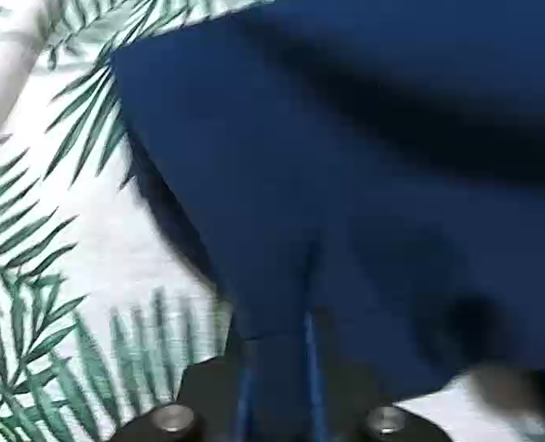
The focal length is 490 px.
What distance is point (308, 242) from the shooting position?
13.1cm

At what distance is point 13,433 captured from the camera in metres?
0.116

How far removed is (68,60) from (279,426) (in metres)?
0.167

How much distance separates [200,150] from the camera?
143 mm

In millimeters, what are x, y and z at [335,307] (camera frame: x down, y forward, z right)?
(22, 125, 16)

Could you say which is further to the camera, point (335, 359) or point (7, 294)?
point (7, 294)

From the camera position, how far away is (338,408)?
8.2 cm

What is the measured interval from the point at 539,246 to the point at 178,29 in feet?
0.459

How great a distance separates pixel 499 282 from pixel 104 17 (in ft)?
0.637

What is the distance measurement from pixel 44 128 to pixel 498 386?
174 millimetres

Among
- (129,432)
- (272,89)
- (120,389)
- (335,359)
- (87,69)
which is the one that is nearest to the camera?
(129,432)

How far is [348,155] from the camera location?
14.4 centimetres

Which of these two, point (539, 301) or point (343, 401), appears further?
point (539, 301)

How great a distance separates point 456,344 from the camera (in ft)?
0.396

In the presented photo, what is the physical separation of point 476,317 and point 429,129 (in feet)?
0.187

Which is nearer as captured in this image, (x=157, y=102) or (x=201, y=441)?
(x=201, y=441)

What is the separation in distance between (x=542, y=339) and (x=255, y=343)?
73 mm

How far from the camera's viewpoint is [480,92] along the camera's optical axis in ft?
0.441

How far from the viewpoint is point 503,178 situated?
135 millimetres

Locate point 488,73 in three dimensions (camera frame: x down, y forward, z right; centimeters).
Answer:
(-4.5, 13.6, 6.6)

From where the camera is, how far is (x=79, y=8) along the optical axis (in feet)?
0.689

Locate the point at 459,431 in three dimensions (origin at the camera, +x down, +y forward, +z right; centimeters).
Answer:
(5.4, 11.0, 4.7)

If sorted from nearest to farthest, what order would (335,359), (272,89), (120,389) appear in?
(335,359) → (120,389) → (272,89)
